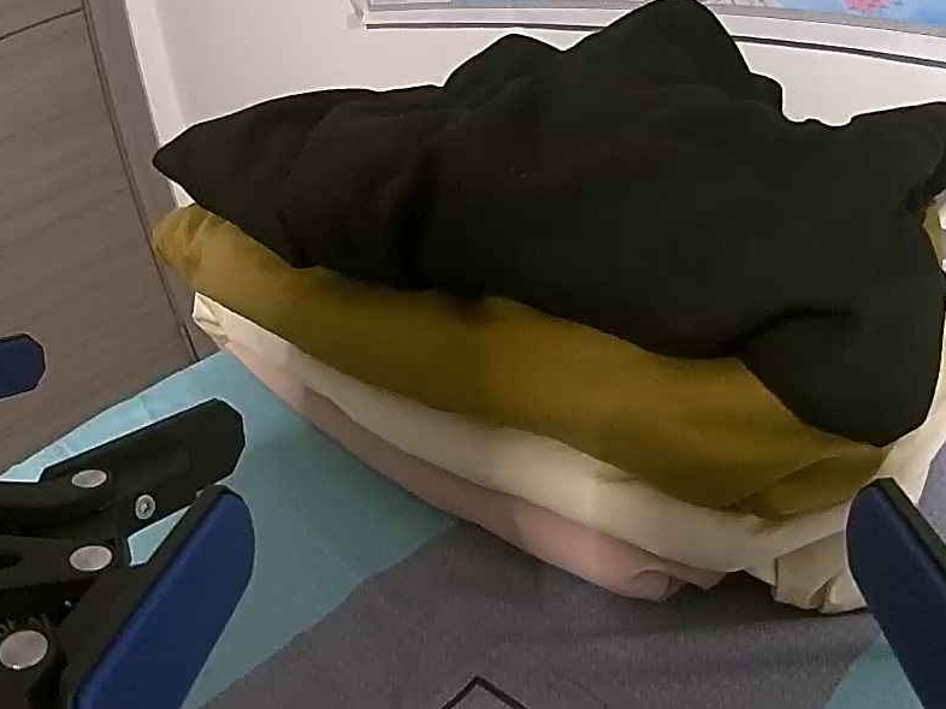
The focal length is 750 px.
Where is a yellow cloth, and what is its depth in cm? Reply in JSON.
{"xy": [693, 427], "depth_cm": 21.6}
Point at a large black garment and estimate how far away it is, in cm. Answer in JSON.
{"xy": [626, 182], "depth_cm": 22.4}
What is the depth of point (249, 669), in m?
0.236
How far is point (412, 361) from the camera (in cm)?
26.8
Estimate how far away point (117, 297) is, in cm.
129.9
